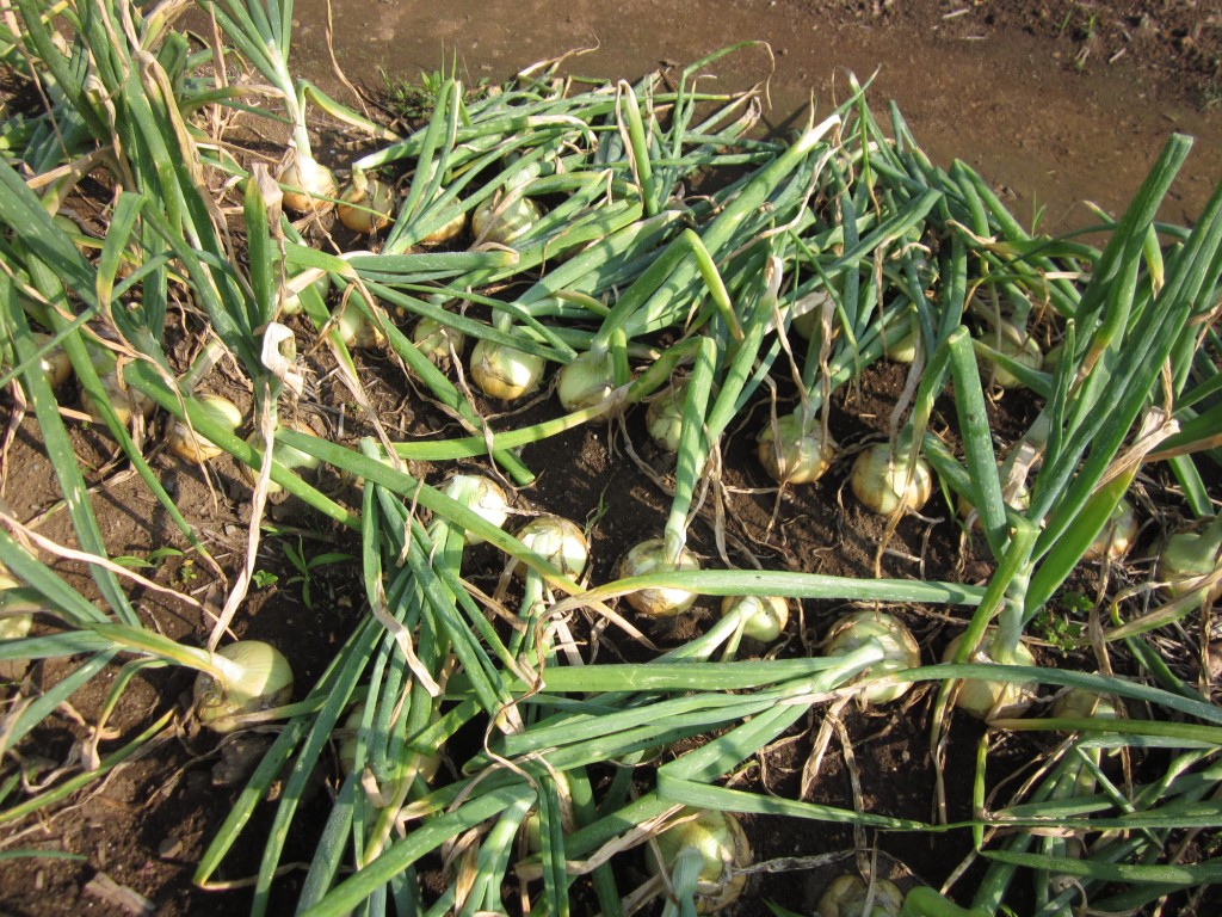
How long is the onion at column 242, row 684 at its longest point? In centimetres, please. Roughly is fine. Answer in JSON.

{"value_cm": 9}

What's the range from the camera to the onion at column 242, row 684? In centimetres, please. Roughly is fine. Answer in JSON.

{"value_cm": 90}

